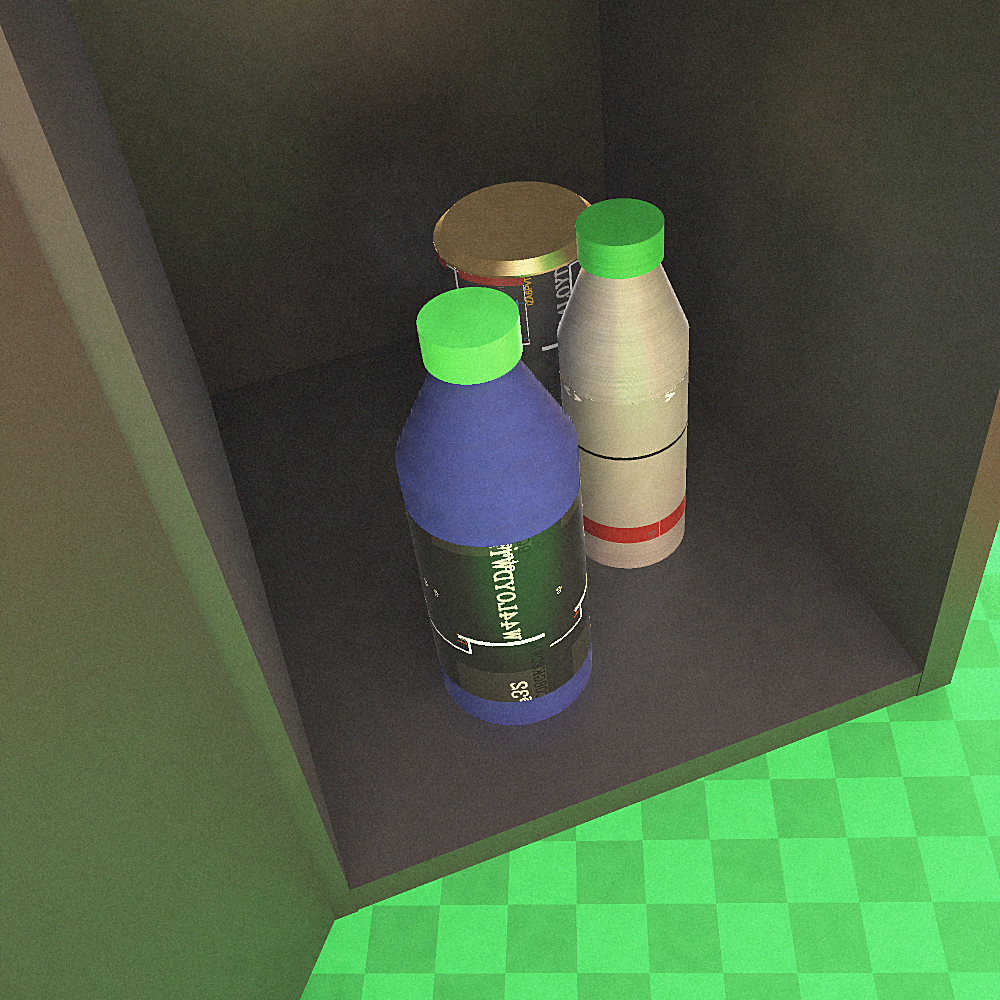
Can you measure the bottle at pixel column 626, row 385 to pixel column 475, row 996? approximately 8.4 inches
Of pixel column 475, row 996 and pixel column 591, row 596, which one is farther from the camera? pixel column 591, row 596
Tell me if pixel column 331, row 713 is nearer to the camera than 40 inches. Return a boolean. true
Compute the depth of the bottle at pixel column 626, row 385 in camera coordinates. approximately 16.2 inches
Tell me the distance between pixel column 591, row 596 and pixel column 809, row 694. approximately 3.7 inches
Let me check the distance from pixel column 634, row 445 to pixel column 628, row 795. approximately 5.0 inches
